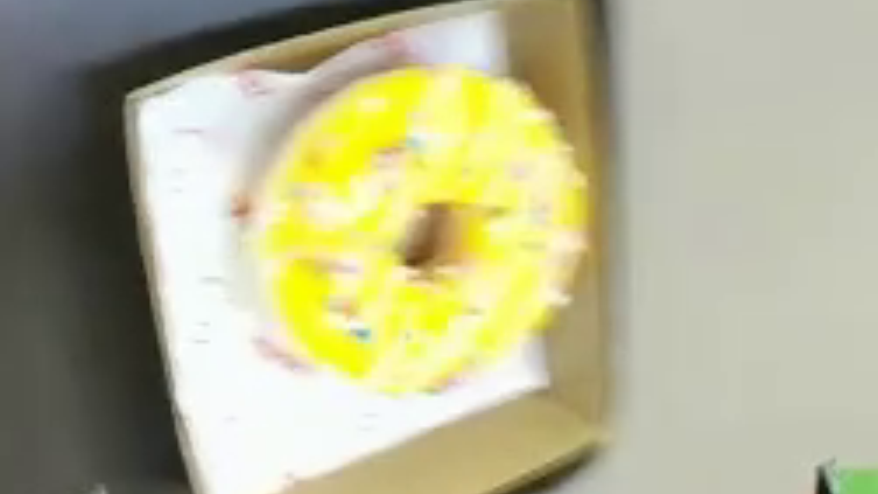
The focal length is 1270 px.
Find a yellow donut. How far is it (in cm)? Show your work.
Pixel: (421, 211)
Opposite edges: (268, 300), (568, 149)
Span in the image = √((568 - 268)² + (300 - 149)²) = 336 px
Real span ≈ 9.5 cm
Depth = focal length × real span / span in the image = 1270 × 9.5 / 336 = 35.9 cm
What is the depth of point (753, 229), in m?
0.461
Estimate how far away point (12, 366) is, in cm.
32.6
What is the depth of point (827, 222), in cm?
48.2
